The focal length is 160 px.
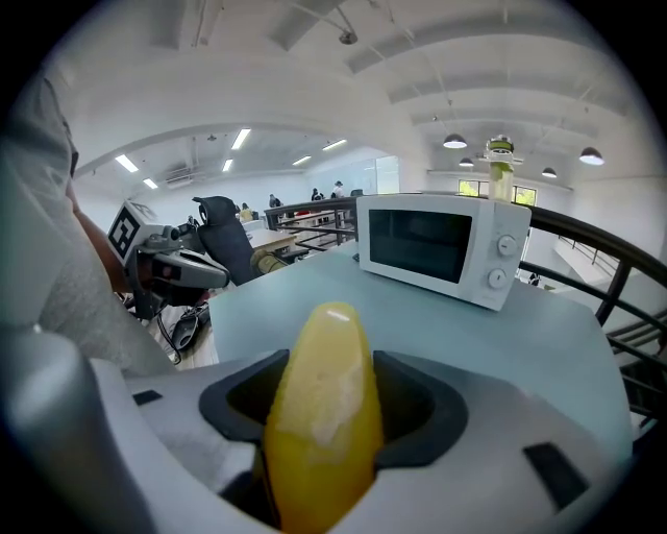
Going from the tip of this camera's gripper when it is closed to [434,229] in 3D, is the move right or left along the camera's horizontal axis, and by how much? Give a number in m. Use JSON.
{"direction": "right", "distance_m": 0.243}

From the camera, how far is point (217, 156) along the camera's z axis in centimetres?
406.9

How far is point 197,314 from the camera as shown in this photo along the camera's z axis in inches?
55.96

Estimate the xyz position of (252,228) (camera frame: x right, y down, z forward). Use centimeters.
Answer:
(-227.6, -122.4, 410.3)

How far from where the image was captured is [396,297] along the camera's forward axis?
40.2 centimetres

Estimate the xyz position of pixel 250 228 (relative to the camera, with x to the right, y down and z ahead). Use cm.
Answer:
(-231.9, -121.5, 406.1)

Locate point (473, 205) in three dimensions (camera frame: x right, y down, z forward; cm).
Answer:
(28.3, -13.3, 24.2)

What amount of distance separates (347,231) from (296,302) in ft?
2.624

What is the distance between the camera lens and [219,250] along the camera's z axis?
669 millimetres

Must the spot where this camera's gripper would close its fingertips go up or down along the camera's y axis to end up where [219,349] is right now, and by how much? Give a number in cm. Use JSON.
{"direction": "down", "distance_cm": 12.4}

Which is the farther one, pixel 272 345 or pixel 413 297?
pixel 413 297

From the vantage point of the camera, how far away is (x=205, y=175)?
14.257ft

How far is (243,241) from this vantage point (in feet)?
2.998

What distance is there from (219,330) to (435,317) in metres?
0.539

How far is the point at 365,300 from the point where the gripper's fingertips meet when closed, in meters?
0.318

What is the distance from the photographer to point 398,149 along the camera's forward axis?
11.631 ft

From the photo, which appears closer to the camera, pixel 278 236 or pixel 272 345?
pixel 272 345

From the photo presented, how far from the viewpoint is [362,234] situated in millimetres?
484

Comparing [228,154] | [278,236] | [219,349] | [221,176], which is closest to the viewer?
[219,349]

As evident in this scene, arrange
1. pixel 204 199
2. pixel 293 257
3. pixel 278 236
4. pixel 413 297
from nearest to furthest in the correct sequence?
pixel 413 297
pixel 204 199
pixel 293 257
pixel 278 236

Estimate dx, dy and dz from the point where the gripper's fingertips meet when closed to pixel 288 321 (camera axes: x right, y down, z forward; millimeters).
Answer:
(-103, 68, 262)

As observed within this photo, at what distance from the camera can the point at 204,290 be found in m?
0.189

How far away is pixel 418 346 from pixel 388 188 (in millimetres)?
5488

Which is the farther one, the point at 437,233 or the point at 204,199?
the point at 204,199

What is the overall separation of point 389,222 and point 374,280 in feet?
0.611

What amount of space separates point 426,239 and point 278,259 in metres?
0.917

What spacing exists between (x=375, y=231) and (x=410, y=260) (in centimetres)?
12.9
